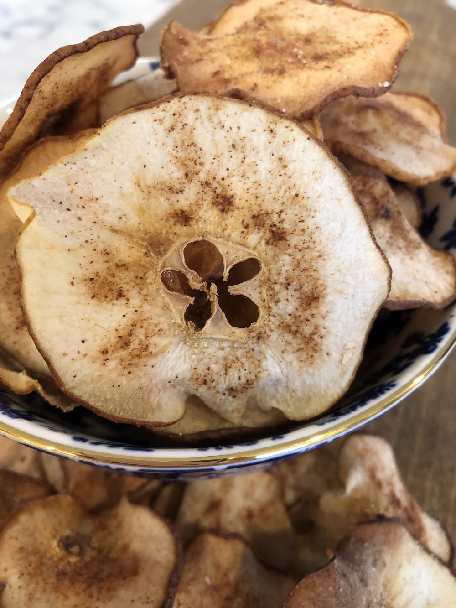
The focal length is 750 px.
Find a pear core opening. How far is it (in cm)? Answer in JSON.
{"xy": [213, 286], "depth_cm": 12.6}
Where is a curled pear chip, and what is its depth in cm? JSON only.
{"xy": [198, 265], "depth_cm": 13.4}
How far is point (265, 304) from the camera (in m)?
0.129
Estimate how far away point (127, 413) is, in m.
0.126
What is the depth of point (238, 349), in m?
0.131
